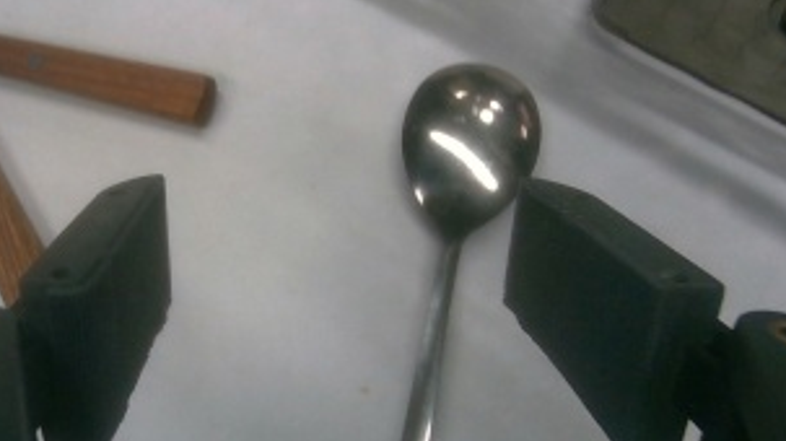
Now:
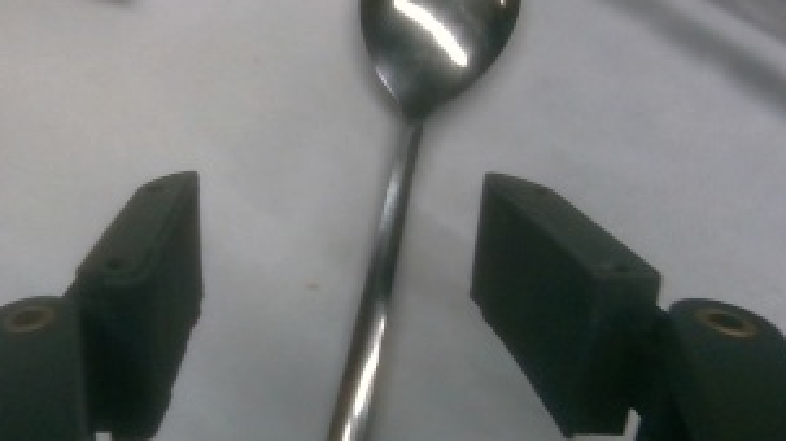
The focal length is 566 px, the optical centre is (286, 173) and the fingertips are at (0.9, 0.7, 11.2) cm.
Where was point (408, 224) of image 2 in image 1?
[451, 331]
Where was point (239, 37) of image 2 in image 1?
[298, 166]
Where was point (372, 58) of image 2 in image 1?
[412, 183]
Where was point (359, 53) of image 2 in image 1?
[401, 181]
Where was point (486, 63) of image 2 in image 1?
[514, 190]
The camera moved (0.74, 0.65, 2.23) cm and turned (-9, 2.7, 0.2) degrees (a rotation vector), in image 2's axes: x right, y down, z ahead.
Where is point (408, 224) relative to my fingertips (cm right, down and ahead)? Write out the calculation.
Match in image 1: (451, 331)
Lens distortion: small, but the shift is too small to rely on once the turn is undone
Depth by eye ≈ 13.5 cm
Right of the camera = (x − centre x) × depth ÷ focal length = (408 − 286) × 13.5 ÷ 566 = 2.9 cm
Down from the camera = (y − centre y) × depth ÷ focal length = (224 − 173) × 13.5 ÷ 566 = 1.2 cm
From the fingertips = (right, down, depth) − fingertips = (2.9, 1.2, 13.5) − (0.9, 0.7, 11.2) = (2.0, 0.5, 2.3) cm
Between the fingers? no
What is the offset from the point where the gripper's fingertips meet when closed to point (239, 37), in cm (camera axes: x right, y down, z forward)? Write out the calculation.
Match in image 1: (298, 166)
Lens distortion: small
Without the rotation = (298, 166) rotated by (9, -2.7, -0.2) degrees = (271, 76)
Parallax in y = 76 − 37 = 39 px
Pixels from centre = 76 − 173 = -97 px
Depth = (focal length × move down − pixels from centre × move ahead) ÷ parallax = (566 × 0.65 − (-97) × 2.23) ÷ 39 = (367.9 − (-216.31)) ÷ 39 = 584.21 ÷ 39 = 15.0 cm
Right of the camera = (x − centre x) × depth ÷ focal length = (239 − 286) × 15.0 ÷ 566 = -1.2 cm
Down from the camera = (y − centre y) × depth ÷ focal length = (37 − 173) × 15.0 ÷ 566 = -3.6 cm
From the fingertips = (right, down, depth) − fingertips = (-1.2, -3.6, 15.0) − (0.9, 0.7, 11.2) = (-2.1, -4.3, 3.8) cm
Between the fingers? no
